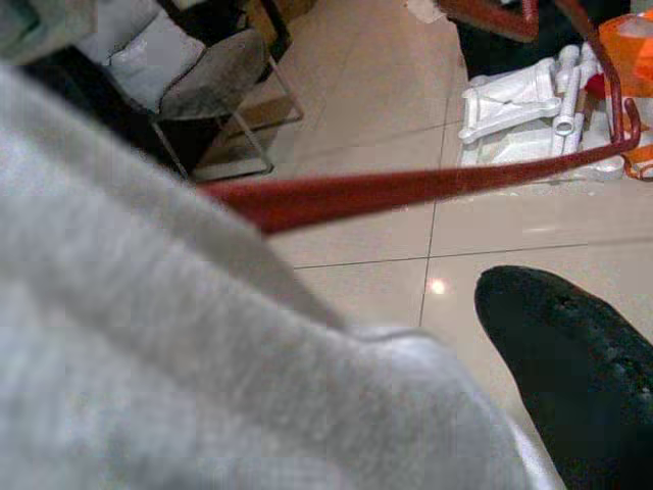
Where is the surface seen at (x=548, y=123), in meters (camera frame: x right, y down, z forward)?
(0.538, -0.281, 0.995)

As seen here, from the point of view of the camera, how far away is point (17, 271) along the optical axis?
71 millimetres

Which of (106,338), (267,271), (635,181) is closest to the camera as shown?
(106,338)

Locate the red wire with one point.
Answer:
(429, 184)

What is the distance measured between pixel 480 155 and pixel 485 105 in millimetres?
168

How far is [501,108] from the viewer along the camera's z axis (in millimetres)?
1049

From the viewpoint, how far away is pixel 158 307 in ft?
0.174

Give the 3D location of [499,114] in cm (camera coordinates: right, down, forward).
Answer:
(44.1, -31.6, 104.6)

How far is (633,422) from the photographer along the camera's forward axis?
0.204 ft

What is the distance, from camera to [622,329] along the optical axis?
0.067 metres

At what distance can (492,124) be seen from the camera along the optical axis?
3.496 feet

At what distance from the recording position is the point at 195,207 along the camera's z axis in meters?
0.059

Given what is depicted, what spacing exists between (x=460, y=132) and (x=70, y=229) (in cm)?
115.2

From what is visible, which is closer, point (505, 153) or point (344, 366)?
point (344, 366)

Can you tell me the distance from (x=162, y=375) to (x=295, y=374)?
0.020 m

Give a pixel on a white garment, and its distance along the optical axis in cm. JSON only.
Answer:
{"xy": [154, 338], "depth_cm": 5.2}

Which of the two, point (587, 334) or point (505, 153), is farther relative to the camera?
point (505, 153)

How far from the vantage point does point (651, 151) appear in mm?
809

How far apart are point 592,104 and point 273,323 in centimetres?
116.4
